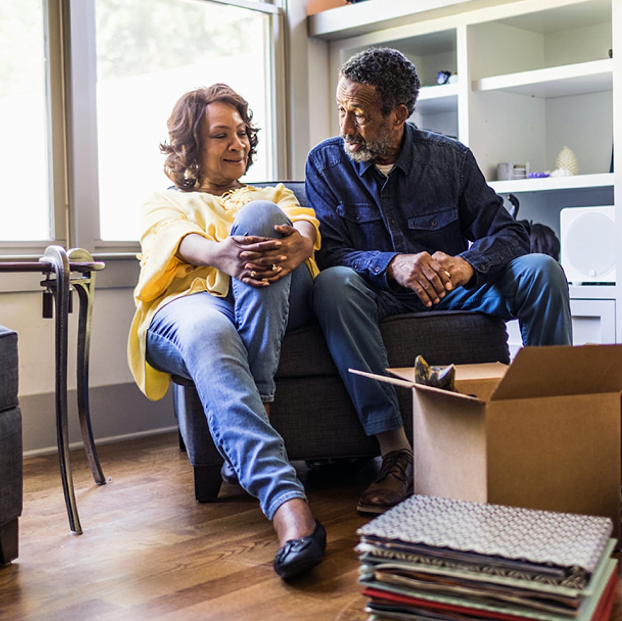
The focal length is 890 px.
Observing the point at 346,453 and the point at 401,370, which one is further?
the point at 346,453

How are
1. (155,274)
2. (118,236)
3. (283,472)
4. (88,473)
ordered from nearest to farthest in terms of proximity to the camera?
(283,472)
(155,274)
(88,473)
(118,236)

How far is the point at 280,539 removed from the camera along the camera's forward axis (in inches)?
61.3

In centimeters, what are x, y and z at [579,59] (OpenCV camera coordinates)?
(109, -102, 355)

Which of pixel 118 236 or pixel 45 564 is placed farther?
pixel 118 236

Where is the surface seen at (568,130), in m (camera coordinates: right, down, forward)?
(1.06, -0.74, 3.62)

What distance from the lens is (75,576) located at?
5.21ft

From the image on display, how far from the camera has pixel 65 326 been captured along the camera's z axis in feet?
5.93

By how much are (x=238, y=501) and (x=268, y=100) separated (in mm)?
2011

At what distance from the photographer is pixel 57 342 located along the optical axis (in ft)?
6.01

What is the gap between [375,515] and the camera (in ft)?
6.23

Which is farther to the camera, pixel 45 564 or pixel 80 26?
pixel 80 26

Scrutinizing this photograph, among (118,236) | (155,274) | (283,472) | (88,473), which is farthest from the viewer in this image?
(118,236)

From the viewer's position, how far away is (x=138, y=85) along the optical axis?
123 inches

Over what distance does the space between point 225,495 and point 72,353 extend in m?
0.93

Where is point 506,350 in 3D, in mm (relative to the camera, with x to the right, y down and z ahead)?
(496, 102, 2243)

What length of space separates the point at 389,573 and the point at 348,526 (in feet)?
2.07

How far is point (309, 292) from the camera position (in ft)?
6.88

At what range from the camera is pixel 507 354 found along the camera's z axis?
2234 millimetres

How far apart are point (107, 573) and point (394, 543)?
0.64 meters

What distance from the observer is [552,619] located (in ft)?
3.64

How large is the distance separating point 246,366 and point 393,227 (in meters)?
0.72

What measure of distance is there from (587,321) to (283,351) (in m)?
1.39
